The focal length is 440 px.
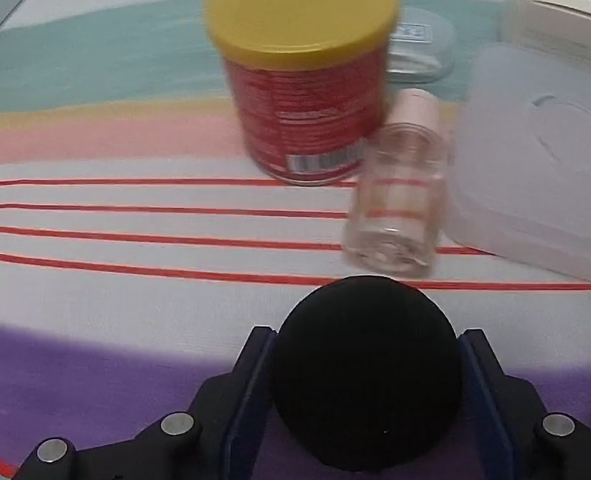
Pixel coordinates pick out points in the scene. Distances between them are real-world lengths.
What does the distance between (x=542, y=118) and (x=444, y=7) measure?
106mm

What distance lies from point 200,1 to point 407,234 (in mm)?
181

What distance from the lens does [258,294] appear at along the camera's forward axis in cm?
13.7

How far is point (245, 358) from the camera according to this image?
0.106m

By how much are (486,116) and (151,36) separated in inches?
6.72

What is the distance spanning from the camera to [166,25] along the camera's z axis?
208mm

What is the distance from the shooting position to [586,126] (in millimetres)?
123

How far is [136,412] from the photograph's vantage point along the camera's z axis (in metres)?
0.124

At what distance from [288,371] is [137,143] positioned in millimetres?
113

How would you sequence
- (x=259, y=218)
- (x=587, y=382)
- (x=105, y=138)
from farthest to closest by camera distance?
(x=105, y=138) → (x=259, y=218) → (x=587, y=382)

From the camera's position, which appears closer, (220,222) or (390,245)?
(390,245)

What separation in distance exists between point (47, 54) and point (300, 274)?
205 millimetres

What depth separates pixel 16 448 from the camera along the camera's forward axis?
12.1cm

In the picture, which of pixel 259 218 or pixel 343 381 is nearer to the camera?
pixel 343 381

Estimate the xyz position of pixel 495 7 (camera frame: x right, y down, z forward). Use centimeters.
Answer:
(10.3, -12.5, 19.3)

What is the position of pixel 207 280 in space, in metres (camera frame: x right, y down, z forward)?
(-0.029, 0.013, 0.141)

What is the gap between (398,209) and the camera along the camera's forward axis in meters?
0.128

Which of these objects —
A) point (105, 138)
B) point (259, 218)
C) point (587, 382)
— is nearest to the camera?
point (587, 382)

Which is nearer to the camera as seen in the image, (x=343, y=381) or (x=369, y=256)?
(x=343, y=381)

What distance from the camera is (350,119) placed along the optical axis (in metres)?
0.128

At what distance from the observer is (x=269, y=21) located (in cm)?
10.7

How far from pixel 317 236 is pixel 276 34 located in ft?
0.216

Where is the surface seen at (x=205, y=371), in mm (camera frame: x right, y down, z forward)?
(-28, 39, 128)
